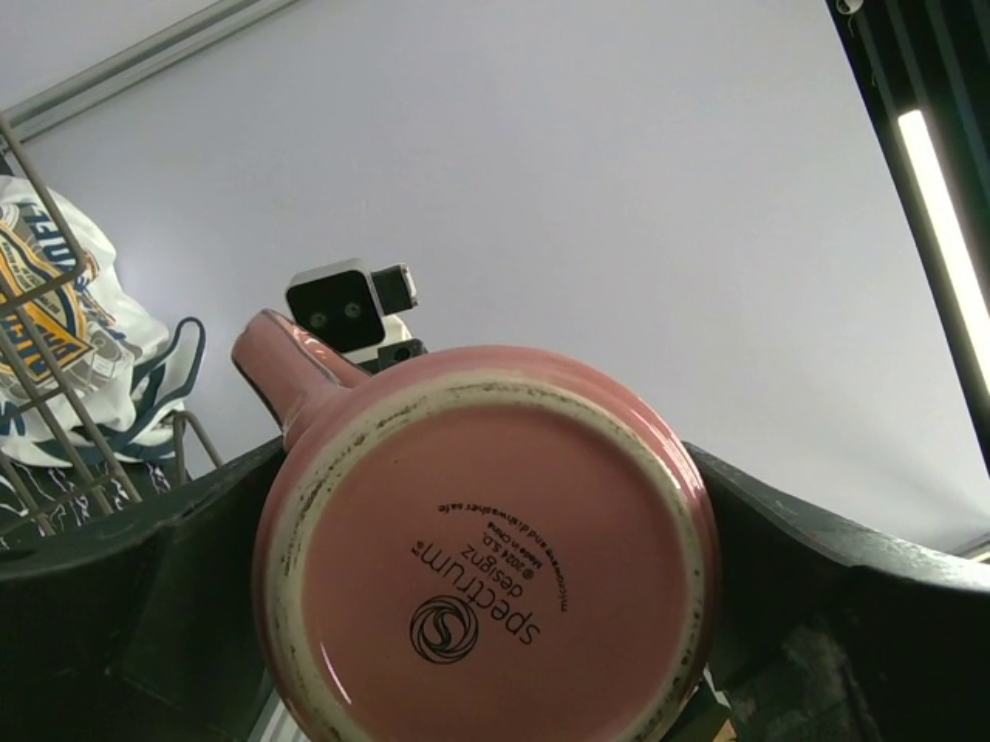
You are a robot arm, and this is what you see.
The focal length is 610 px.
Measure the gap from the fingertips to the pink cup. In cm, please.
Approximately 4.7 cm.
